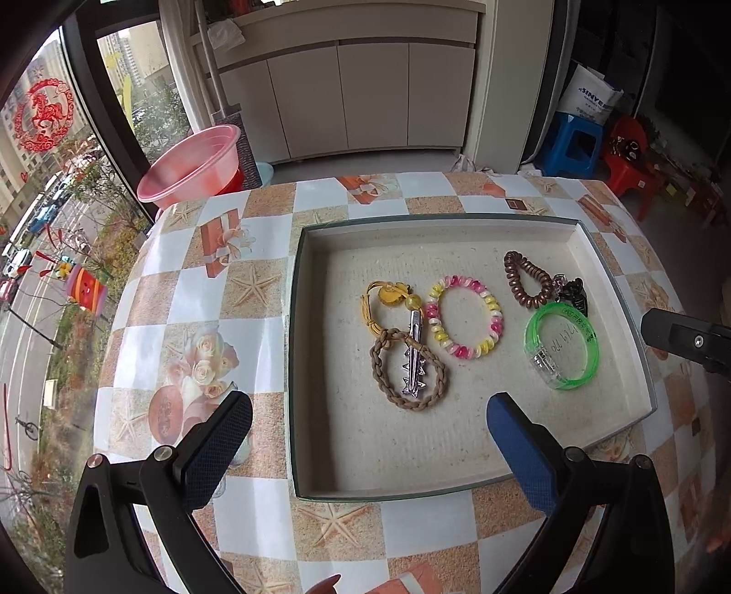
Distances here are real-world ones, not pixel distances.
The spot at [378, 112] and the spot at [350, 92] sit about 16.5 cm from each other.
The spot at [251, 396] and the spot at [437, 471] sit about 14.8 cm from each other.
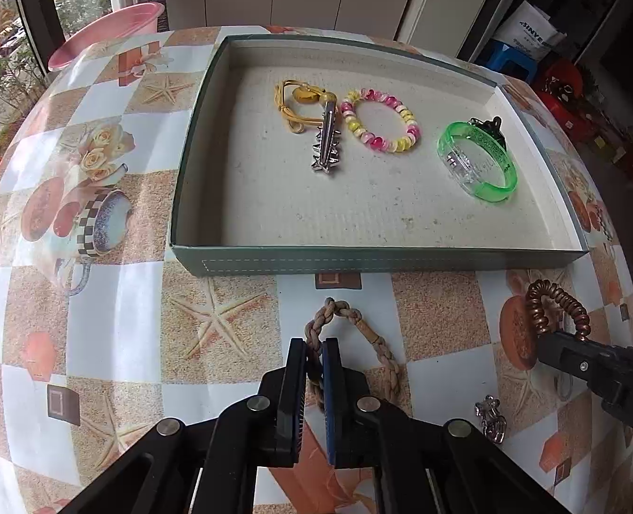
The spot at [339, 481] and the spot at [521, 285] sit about 17.9 cm from each other.
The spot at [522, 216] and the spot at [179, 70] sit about 34.0 cm from each other.
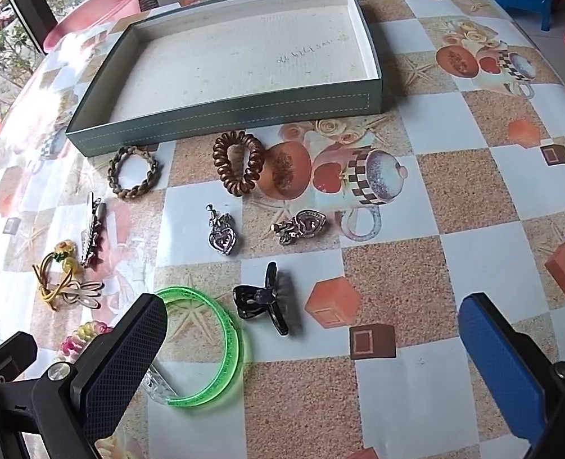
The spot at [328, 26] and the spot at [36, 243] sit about 37.5 cm from each other.
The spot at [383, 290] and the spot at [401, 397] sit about 6.4 cm from each other.
